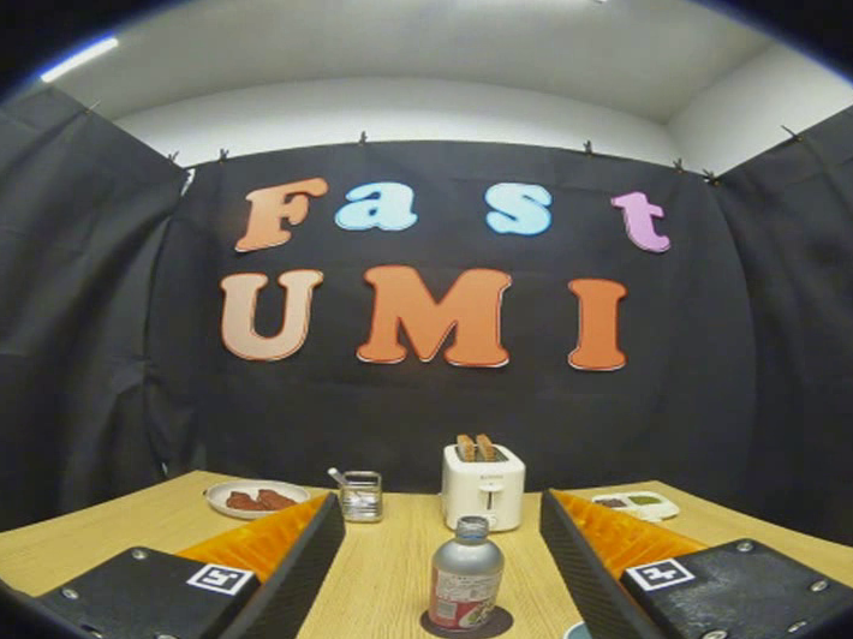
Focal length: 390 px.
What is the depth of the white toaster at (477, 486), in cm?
65.5
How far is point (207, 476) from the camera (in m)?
0.883
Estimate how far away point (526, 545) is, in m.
0.577
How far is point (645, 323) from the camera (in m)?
0.942
